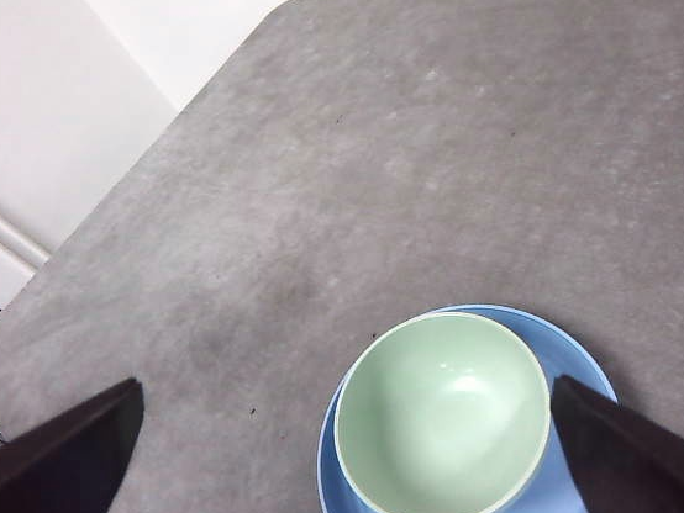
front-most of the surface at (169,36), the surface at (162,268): The surface at (162,268)
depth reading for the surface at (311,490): 41cm
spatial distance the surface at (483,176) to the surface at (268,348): 25cm
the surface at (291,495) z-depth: 41cm
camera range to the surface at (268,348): 51cm
